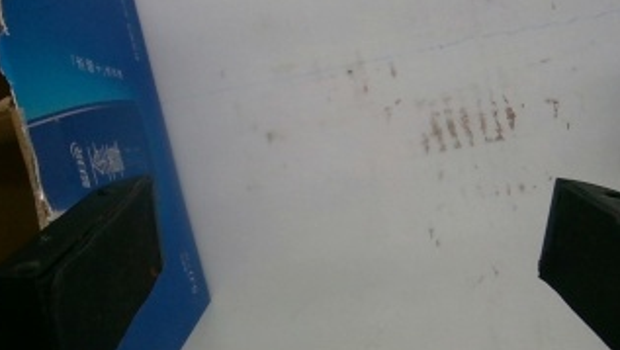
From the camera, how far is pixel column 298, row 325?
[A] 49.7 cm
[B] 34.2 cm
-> [B] 34.2 cm
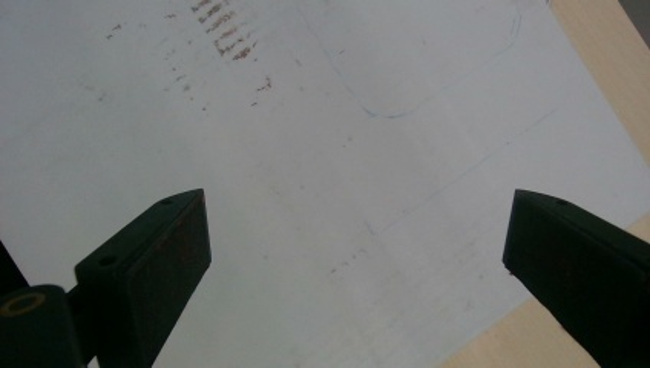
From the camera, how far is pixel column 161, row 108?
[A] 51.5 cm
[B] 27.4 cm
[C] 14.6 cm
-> [B] 27.4 cm
